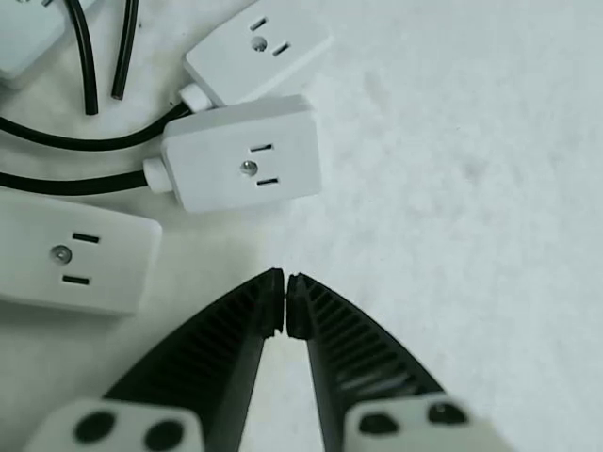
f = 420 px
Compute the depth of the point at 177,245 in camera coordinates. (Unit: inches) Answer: It's 6 inches away.
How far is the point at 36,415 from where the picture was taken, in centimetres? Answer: Looks like 13 centimetres.
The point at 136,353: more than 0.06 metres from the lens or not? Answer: yes
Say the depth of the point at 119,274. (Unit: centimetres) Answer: Approximately 12 centimetres.
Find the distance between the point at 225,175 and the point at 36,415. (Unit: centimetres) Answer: Just about 9 centimetres.
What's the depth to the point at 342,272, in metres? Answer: 0.15 metres, roughly.
